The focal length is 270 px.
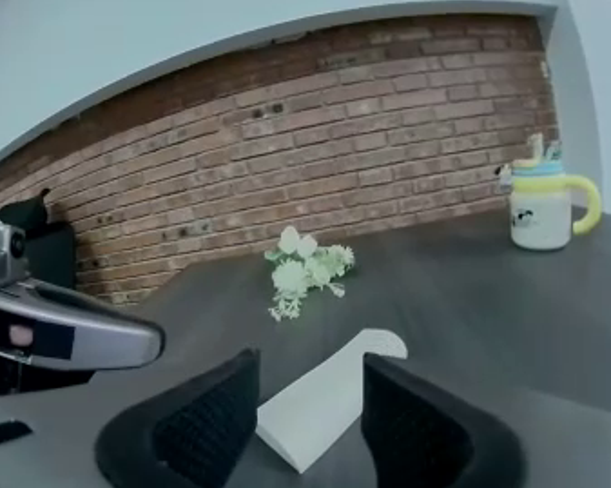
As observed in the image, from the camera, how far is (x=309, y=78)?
81.0 cm

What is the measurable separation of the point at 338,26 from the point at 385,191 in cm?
58.7

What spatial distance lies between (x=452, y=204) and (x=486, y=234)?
1.166 feet

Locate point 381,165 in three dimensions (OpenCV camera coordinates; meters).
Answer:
(0.255, -0.259, 0.872)

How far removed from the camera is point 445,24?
0.72 metres

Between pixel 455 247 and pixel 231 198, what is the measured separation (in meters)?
0.73

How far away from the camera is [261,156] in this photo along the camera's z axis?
893mm

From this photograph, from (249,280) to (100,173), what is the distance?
0.87 m

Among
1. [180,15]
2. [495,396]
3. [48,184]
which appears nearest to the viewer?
[495,396]

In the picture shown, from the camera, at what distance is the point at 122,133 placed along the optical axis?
899mm

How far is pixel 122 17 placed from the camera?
2.148 ft

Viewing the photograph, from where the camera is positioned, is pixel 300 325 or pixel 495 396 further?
pixel 300 325

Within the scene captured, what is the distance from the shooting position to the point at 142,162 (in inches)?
36.45

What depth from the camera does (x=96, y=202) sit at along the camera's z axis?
98.6 cm

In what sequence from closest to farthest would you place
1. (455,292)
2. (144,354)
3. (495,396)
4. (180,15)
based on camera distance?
(144,354), (495,396), (455,292), (180,15)

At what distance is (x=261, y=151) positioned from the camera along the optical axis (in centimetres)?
88.8

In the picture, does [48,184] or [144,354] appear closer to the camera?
[144,354]

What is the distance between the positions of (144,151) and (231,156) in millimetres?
359

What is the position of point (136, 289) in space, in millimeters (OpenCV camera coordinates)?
(-730, 206, 1078)

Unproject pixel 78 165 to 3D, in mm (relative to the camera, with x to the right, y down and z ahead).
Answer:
(-978, -321, 948)

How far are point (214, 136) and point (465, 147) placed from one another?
2.861 feet

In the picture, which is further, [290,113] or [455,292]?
[290,113]

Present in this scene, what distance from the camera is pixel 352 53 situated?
776 millimetres
